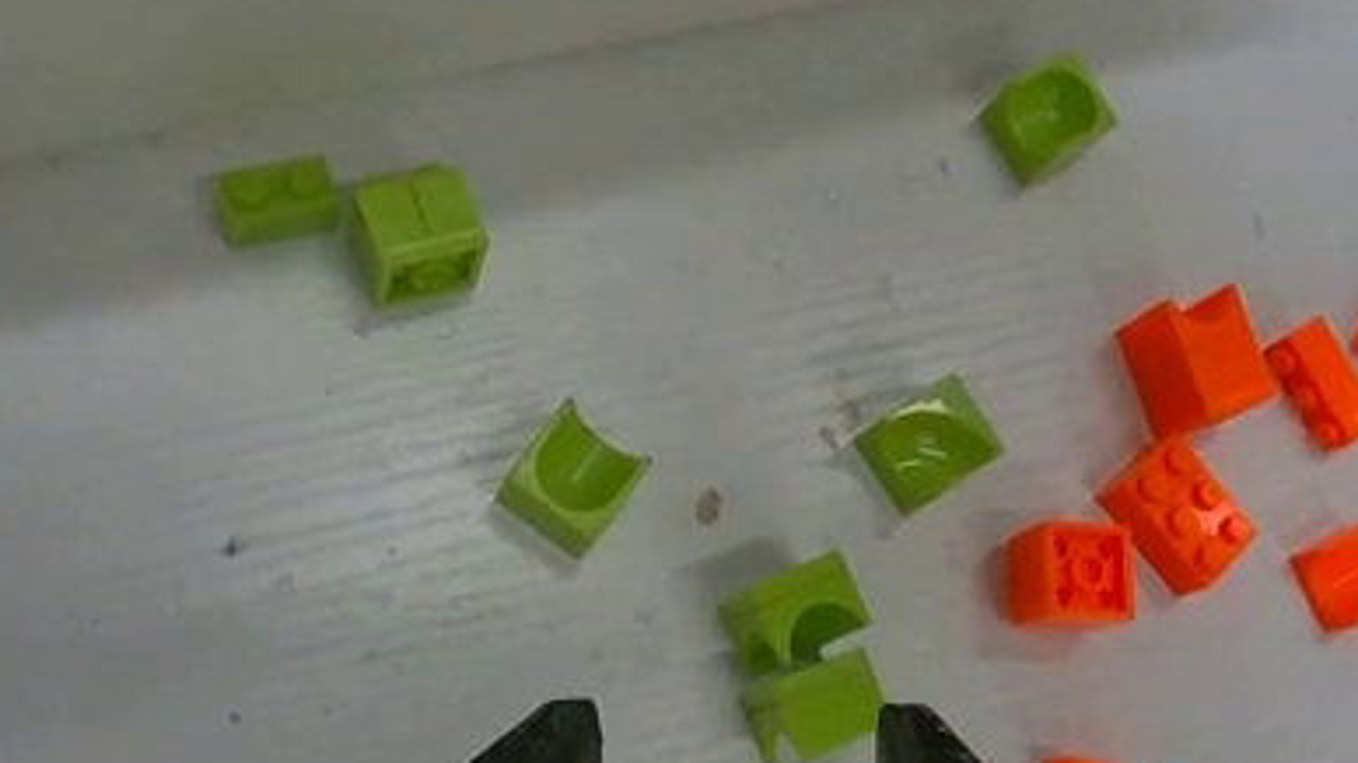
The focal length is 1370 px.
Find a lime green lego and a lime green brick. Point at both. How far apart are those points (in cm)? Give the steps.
Lime green lego: at (1048, 117), depth ≈ 24.5 cm
Lime green brick: at (820, 705), depth ≈ 20.1 cm
Difference in the image plane ≈ 11.0 cm
Depth difference = 24.5 − 20.1 = 4.4 cm
Straight-line distance = √(difference in the image plane² + depth difference²) = √(11.0² + 4.4²) = 11.8 cm
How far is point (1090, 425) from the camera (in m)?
0.24
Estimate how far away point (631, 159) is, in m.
0.23
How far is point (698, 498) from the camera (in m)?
0.22
